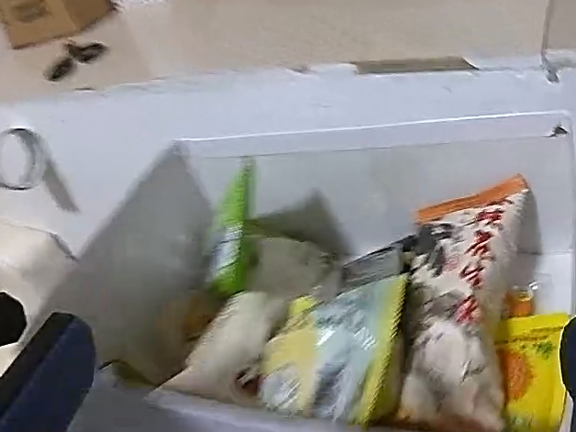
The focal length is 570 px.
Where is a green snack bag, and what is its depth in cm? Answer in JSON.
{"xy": [227, 269], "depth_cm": 32.2}
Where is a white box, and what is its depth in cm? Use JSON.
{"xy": [349, 190], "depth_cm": 38.2}
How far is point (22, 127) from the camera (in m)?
0.678
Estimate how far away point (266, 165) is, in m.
0.396
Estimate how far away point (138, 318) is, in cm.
36.3
